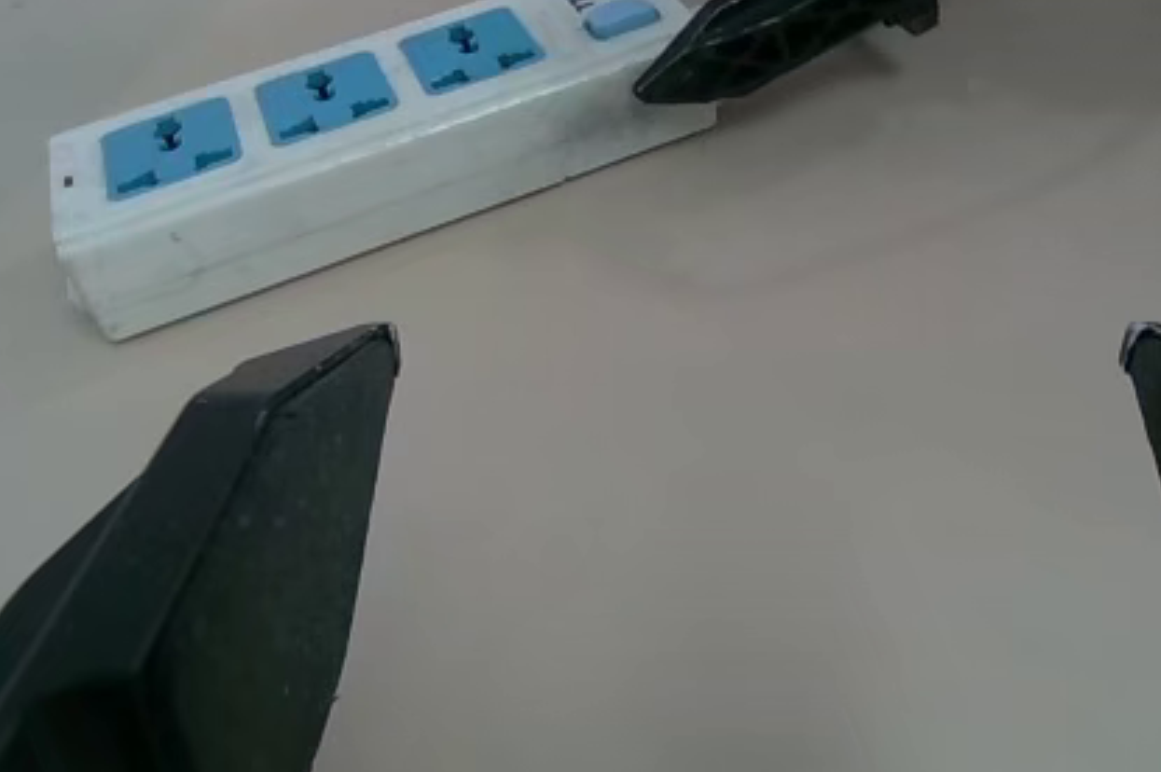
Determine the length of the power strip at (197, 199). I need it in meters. Somewhere around 0.162 m.
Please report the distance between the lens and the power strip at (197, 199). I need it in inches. Depth: 10.8 in.
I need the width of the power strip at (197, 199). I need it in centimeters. Around 5.8 cm, I'd say.
